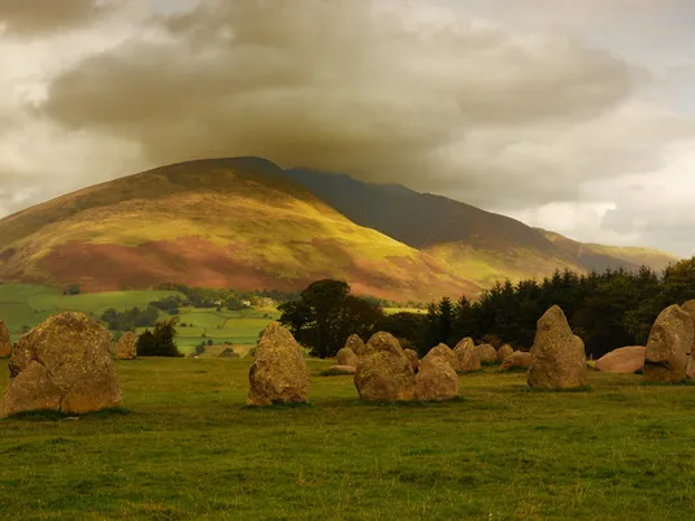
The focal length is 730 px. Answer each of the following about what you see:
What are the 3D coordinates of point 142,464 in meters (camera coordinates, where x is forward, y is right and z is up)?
(17.16, -4.82, -4.79)

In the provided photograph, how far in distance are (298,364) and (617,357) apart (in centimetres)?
2962

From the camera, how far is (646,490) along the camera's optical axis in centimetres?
1465

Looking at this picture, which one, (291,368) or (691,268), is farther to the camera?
(691,268)

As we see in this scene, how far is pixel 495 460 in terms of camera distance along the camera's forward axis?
17.3 m

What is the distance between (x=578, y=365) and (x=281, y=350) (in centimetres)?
1491

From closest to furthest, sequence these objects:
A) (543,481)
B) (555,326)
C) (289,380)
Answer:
(543,481) < (289,380) < (555,326)

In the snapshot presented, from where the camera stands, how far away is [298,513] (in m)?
12.9

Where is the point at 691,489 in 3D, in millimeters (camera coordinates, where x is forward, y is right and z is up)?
(14601, 6917, -4595)

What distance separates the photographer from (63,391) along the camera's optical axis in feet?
86.1

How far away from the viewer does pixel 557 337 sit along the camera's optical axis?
34919 millimetres

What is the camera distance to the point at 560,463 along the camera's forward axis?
16929 mm

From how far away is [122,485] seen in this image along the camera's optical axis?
49.4 feet

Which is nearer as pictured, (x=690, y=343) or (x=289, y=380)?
(x=289, y=380)

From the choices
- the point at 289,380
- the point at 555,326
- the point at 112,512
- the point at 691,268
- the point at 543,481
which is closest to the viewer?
the point at 112,512

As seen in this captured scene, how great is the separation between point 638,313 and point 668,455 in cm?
5551

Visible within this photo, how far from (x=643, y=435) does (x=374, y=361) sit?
12.9 m

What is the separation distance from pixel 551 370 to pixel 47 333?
74.0 ft

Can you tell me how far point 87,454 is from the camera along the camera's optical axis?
1852cm

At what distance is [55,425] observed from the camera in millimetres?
24015

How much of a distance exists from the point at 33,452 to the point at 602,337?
7008 centimetres

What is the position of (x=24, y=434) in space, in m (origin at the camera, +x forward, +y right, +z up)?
(22.13, -9.77, -5.26)

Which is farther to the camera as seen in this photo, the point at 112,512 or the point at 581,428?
the point at 581,428
